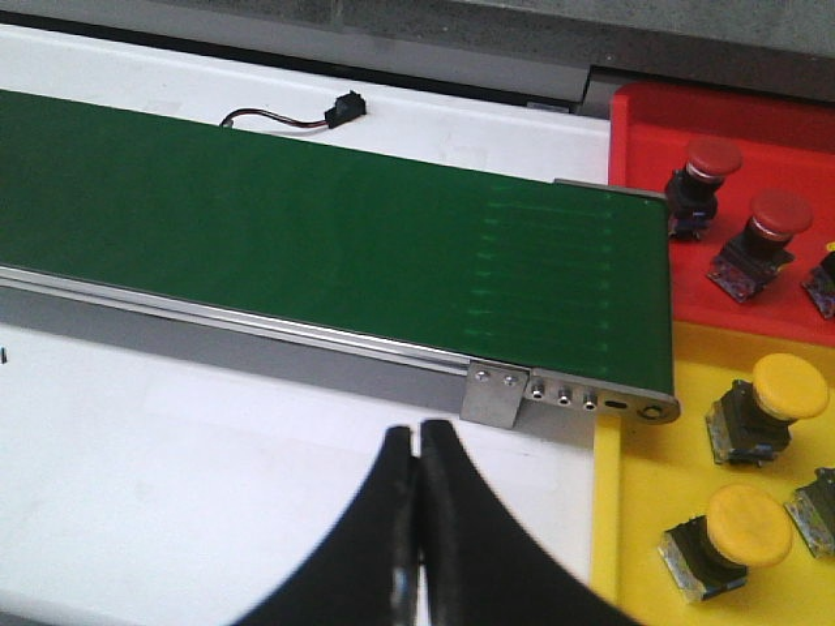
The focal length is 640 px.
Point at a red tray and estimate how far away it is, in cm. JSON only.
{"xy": [784, 137], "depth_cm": 56.1}
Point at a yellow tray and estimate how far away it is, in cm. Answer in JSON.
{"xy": [656, 472], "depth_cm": 38.9}
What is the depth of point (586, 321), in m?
0.370
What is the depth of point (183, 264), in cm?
38.6
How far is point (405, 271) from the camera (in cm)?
38.8
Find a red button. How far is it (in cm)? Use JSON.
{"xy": [718, 157], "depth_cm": 44.4}
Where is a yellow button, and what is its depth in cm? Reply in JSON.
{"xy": [789, 390], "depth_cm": 33.8}
